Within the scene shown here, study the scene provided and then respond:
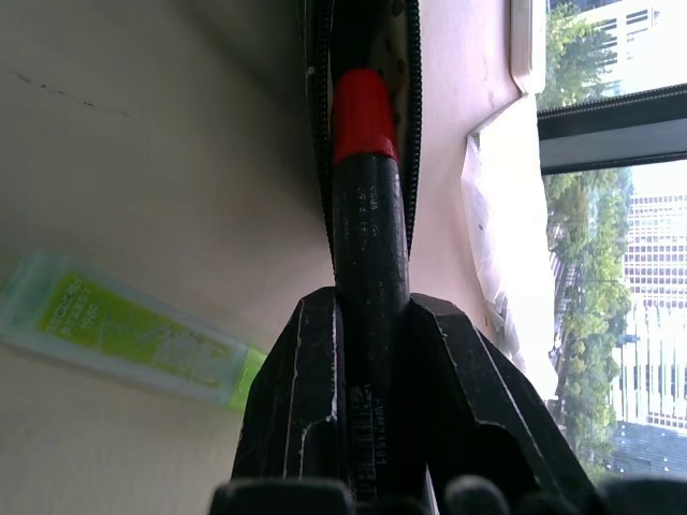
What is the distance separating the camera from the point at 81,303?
0.319 feet

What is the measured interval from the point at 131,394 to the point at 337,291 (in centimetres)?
6.3

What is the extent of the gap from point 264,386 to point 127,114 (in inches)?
3.23

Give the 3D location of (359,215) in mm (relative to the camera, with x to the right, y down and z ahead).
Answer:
(5, -9, 94)

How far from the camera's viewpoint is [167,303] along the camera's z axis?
115mm

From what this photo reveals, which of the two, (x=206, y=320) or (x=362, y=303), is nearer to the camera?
(x=362, y=303)

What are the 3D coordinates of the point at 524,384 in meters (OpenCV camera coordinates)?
(0.028, 0.019, 0.063)

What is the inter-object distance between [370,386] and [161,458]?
75mm

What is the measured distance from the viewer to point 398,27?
0.372 feet

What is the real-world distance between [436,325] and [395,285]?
0.016 m

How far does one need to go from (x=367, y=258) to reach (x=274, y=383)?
0.035 meters

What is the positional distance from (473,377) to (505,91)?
460 millimetres

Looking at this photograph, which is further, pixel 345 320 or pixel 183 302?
pixel 183 302

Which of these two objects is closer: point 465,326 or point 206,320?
point 465,326

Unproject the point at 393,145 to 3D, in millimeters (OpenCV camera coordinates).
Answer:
(14, -29, 108)

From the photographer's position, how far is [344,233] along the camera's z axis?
3.71 inches

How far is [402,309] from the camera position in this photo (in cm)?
8.5

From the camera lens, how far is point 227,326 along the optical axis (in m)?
0.132

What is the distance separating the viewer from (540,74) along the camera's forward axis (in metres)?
0.477

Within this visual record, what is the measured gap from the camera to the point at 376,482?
70 mm

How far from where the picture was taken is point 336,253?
0.095m
